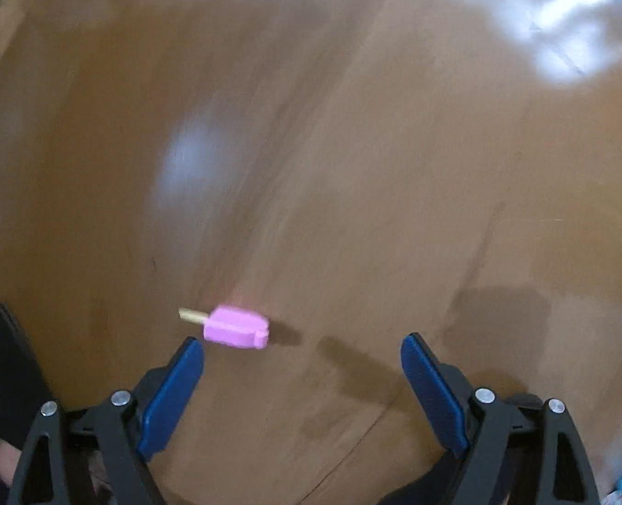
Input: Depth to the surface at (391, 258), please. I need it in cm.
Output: Looks like 16.8cm.
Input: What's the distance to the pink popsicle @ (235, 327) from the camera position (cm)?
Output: Approximately 15.5cm.
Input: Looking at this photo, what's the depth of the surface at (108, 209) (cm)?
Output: Looks like 16.6cm.
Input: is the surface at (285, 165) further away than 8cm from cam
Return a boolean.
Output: true
